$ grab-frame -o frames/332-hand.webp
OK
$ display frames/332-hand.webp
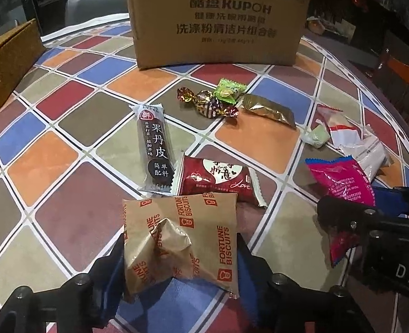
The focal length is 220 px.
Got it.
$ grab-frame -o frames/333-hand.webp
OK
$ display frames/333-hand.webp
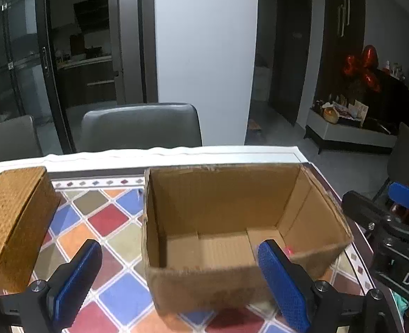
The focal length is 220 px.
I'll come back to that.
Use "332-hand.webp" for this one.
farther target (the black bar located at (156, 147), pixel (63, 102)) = pixel (63, 102)
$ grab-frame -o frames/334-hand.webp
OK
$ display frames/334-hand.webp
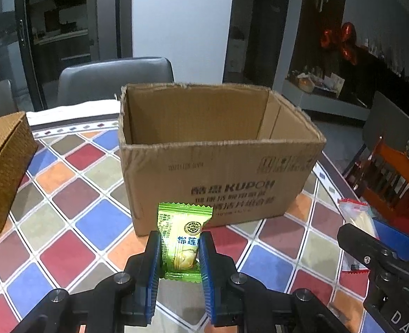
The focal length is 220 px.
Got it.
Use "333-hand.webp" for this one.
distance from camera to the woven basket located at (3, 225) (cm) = 22
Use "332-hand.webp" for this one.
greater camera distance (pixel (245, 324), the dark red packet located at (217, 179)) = dark red packet located at (217, 179)
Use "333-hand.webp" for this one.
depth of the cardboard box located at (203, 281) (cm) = 17
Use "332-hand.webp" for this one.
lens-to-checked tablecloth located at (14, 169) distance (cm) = 15
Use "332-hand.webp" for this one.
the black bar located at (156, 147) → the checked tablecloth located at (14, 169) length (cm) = 15
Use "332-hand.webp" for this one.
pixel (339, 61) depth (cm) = 35
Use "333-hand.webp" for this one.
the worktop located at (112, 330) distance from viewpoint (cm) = 21
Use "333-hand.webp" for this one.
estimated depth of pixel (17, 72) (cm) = 101
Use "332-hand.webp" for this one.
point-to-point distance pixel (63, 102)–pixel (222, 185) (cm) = 21
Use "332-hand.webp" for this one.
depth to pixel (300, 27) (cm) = 23
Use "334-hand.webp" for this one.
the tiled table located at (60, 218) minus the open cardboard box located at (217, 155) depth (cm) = 7
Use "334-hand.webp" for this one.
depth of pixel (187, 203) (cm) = 23
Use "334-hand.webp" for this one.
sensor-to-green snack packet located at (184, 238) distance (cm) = 11
